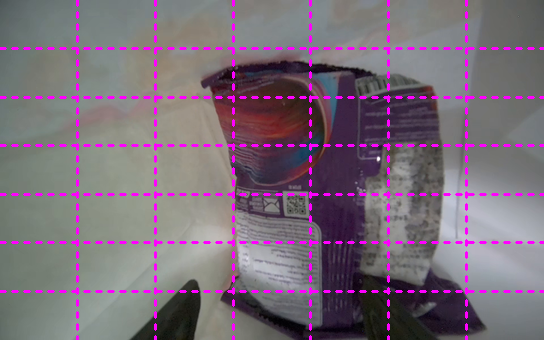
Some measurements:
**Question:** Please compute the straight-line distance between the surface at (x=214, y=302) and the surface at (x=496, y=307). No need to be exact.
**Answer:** About 18 centimeters

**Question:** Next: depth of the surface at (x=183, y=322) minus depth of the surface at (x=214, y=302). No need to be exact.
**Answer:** About -7 centimeters

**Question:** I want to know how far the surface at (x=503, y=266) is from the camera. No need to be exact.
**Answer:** About 13 centimeters

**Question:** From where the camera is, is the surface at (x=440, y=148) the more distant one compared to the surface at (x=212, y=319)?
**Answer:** No

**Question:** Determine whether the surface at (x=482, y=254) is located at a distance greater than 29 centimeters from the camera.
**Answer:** No

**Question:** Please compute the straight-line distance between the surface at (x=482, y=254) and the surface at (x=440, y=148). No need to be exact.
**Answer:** About 10 centimeters

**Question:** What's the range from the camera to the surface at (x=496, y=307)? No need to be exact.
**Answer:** About 11 centimeters

